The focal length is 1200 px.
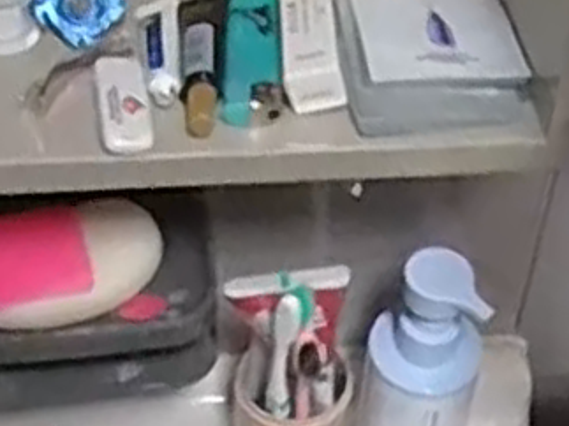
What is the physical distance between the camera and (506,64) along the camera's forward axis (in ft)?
1.568

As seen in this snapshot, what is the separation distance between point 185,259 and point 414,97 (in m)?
0.149

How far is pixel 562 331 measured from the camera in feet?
2.396

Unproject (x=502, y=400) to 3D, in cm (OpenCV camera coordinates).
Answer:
(13.0, 11.2, 71.4)

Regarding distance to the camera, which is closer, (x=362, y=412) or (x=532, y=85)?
(x=532, y=85)

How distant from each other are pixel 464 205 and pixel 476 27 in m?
0.177

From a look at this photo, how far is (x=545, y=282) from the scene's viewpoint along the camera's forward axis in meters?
0.711

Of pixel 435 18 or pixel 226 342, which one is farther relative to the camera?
pixel 226 342

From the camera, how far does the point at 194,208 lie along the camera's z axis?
0.562 metres

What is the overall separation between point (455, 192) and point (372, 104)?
0.204 m

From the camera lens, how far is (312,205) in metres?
0.674

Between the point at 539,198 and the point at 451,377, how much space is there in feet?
0.367

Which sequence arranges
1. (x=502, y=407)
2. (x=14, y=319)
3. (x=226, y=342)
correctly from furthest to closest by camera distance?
(x=502, y=407) → (x=226, y=342) → (x=14, y=319)

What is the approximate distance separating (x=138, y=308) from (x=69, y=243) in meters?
0.043

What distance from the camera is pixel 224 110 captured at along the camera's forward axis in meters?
0.452

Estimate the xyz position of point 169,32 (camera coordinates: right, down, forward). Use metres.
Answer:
(-0.046, -0.072, 0.481)

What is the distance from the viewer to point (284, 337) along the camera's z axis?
0.540 metres

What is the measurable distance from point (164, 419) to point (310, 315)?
168 millimetres

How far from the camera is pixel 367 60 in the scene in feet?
1.536

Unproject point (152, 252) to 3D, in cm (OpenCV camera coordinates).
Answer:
(-6.0, 1.8, 55.1)

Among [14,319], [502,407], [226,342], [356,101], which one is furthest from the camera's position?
[502,407]

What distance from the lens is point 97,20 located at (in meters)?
0.481

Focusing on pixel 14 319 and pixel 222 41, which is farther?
pixel 14 319
